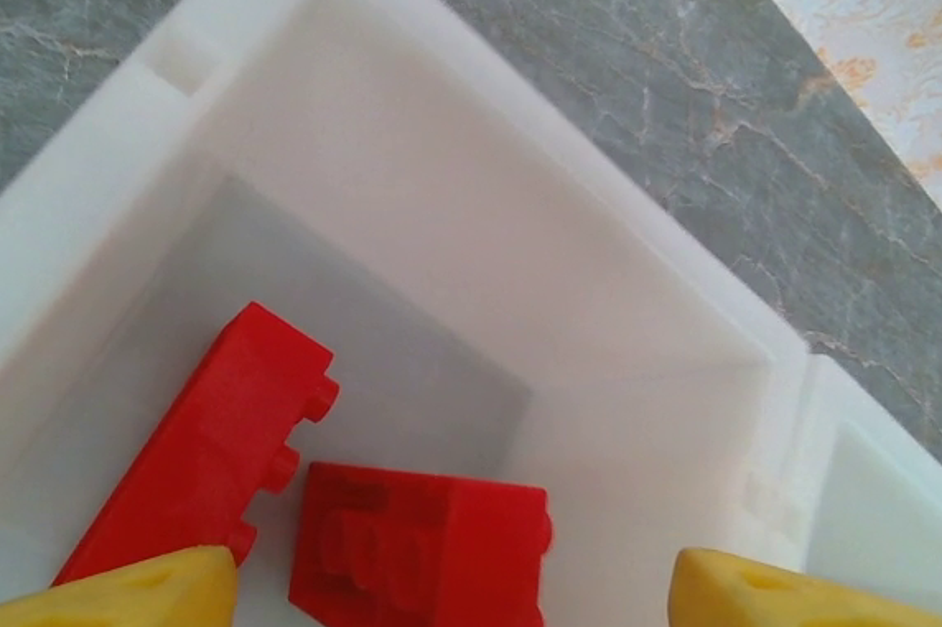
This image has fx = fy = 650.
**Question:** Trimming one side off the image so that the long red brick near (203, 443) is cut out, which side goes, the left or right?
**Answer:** Left.

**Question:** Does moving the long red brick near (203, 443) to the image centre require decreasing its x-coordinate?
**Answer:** No.

